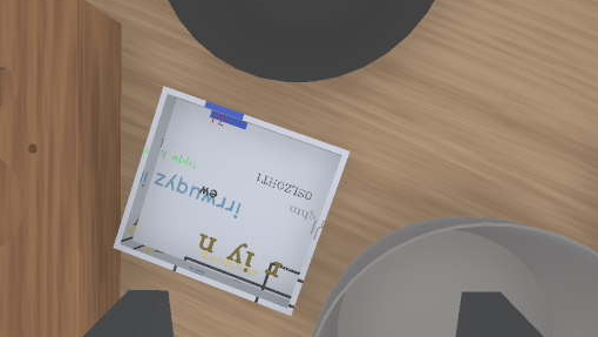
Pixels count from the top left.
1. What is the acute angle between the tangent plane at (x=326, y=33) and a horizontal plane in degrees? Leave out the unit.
27
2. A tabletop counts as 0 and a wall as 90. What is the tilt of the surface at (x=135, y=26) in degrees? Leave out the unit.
0
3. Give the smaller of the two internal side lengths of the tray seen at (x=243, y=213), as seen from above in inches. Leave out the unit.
3.6
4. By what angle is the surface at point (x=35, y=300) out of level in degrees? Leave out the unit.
0
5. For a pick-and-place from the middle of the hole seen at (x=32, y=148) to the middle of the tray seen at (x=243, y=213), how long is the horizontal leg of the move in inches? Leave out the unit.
4.0
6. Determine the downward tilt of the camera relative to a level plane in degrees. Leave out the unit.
82
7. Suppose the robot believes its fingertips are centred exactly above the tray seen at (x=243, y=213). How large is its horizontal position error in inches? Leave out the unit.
2.5
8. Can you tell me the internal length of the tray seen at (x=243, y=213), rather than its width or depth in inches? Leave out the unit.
4.1
